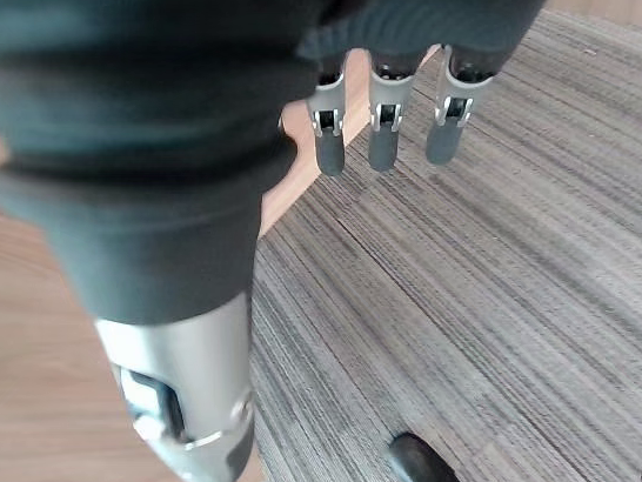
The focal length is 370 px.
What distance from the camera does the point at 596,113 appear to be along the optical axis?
0.574 metres

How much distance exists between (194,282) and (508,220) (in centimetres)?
56.1

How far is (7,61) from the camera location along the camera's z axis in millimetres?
46

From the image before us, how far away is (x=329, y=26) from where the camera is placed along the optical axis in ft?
0.235

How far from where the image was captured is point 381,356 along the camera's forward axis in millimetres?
590

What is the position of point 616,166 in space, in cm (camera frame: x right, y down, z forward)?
(40.6, -10.1, 53.9)

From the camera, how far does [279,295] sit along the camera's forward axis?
698 mm

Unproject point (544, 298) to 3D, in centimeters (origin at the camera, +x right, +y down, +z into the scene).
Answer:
(29.5, 7.6, 50.1)

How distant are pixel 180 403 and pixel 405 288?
538mm

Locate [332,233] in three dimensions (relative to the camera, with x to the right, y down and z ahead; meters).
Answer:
(0.020, -0.013, 0.668)

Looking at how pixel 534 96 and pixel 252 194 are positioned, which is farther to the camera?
pixel 534 96

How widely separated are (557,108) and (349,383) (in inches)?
20.99

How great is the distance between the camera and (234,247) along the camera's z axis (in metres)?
0.069

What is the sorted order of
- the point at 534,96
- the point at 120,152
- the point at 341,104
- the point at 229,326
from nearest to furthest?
the point at 120,152
the point at 229,326
the point at 341,104
the point at 534,96

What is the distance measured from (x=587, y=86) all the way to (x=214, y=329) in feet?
2.326

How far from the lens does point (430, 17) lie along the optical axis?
3.01 inches

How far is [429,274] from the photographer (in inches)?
22.59

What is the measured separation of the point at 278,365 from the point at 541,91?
623 millimetres

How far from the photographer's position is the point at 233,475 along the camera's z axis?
0.104 metres

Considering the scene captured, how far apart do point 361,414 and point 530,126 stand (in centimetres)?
51.5

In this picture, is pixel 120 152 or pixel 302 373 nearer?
pixel 120 152

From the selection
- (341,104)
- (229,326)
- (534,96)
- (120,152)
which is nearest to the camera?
(120,152)

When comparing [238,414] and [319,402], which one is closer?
[238,414]
